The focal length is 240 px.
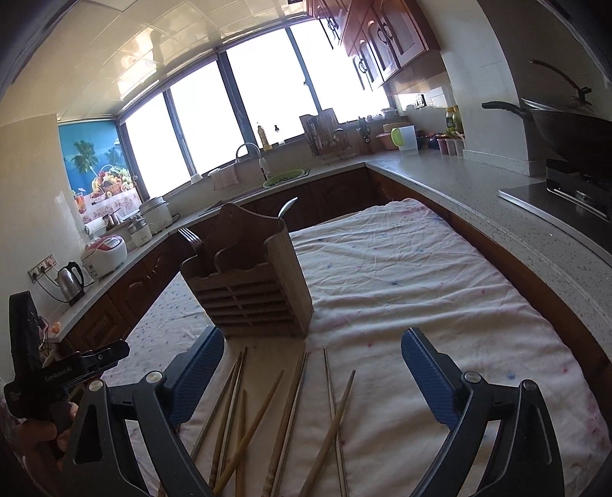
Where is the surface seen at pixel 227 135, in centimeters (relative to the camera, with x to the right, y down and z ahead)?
(-76.2, -116.7, 183.6)

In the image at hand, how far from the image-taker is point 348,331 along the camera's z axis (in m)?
0.29

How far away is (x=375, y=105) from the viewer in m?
1.63

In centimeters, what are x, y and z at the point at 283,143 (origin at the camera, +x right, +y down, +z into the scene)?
(-22.5, -96.1, 173.0)

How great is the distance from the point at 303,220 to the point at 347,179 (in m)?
0.37

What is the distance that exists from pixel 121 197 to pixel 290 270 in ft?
7.84

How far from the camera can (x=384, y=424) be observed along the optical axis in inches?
6.51

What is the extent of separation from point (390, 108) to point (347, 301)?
1.98 meters

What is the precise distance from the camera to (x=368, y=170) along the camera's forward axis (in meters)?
1.25

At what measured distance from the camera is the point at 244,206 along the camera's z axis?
1396 millimetres

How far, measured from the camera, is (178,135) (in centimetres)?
178.9

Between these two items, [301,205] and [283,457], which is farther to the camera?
[301,205]

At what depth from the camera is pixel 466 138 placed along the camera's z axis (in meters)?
0.65

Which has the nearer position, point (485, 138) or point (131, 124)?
point (485, 138)

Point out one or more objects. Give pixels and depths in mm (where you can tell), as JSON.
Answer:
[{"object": "spoon", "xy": [288, 207]}, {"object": "kettle", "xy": [73, 281]}, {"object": "fork", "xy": [190, 237], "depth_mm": 326}]

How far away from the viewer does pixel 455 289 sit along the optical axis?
0.910 ft

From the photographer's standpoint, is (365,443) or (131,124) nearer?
(365,443)

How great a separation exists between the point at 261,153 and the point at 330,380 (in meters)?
1.85
